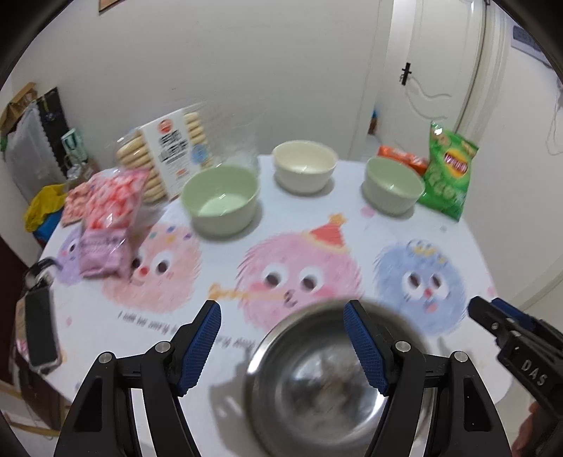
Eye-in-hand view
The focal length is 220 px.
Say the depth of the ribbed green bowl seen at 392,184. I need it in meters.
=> 0.380 meters from the camera.
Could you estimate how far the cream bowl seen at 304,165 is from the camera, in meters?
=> 0.402 meters or so.
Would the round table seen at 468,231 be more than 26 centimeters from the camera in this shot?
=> yes
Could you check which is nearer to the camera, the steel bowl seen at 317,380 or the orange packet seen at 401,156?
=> the steel bowl
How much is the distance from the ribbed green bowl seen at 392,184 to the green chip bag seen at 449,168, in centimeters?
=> My estimate is 13.2 centimeters.
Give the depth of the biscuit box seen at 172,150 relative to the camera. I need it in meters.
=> The biscuit box seen at 172,150 sits about 0.311 meters away.
